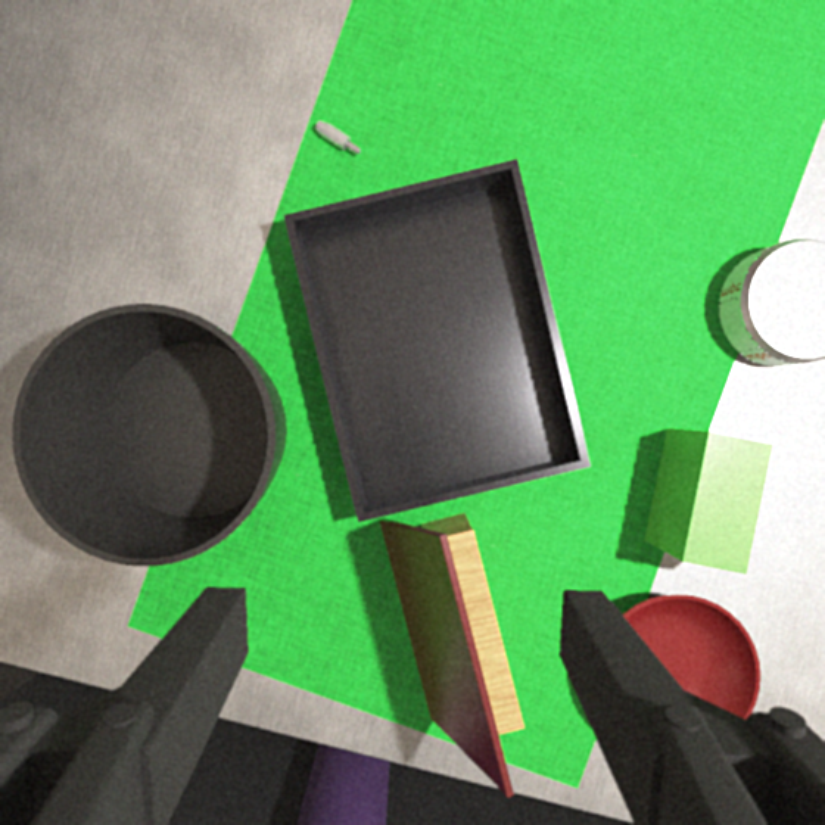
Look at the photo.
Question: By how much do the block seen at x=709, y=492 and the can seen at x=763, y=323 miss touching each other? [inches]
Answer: 2.3 in

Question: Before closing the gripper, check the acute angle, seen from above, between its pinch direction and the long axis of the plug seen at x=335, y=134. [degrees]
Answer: 32°

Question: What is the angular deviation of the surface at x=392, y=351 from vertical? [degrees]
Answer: 90°

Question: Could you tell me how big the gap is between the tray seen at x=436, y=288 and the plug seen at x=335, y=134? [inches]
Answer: 1.6 in

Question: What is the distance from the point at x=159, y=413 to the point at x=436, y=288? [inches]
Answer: 8.6 in

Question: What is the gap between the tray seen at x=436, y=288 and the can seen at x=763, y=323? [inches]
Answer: 4.8 in

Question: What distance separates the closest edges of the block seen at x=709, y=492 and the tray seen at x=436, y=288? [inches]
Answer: 2.4 in

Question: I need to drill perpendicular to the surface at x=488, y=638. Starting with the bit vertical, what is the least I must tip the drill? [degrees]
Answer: 0°

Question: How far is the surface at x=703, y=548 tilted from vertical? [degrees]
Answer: 90°

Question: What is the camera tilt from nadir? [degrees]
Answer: 1°

